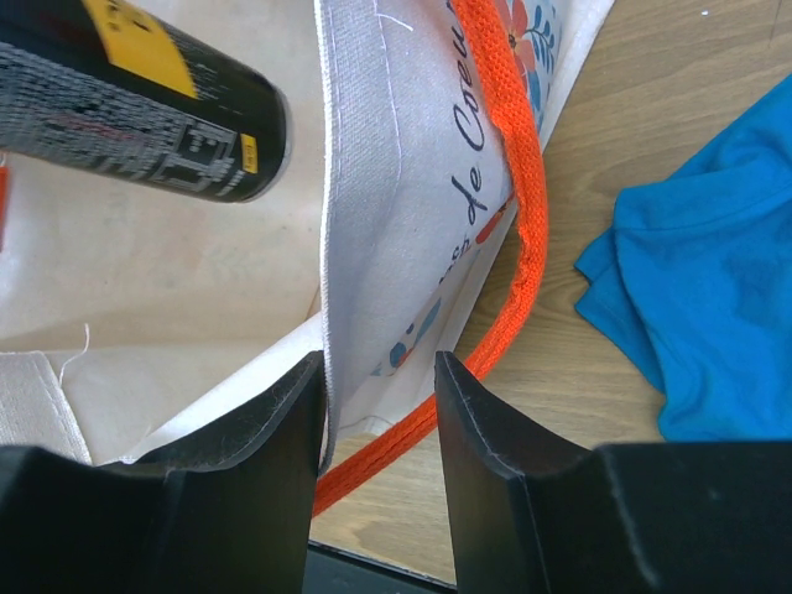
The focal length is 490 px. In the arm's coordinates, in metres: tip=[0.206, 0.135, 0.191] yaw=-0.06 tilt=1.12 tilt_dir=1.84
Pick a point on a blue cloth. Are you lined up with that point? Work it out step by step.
Blue cloth: pixel (688, 272)
Spot straight below the gripper: (379, 363)
Gap right in the picture ≈ 0.078 m
Gap up in the picture ≈ 0.047 m
Picture right, in the arm's axes = (cos(yaw), sin(yaw)) = (cos(-0.06), sin(-0.06)) = (0.998, -0.060)
Picture up, in the arm's axes = (-sin(yaw), cos(yaw)) = (0.060, 0.998)
Move = gap right × picture right + gap up × picture up = 0.078 × (0.998, -0.060) + 0.047 × (0.060, 0.998) = (0.081, 0.042) m
New position = tip + move = (0.206, 0.135) + (0.081, 0.042) = (0.287, 0.177) m
Distance to move = √(0.081² + 0.042²) = 0.091 m
Lined up (within 0.02 m)? 0.091 ≥ 0.02, so no
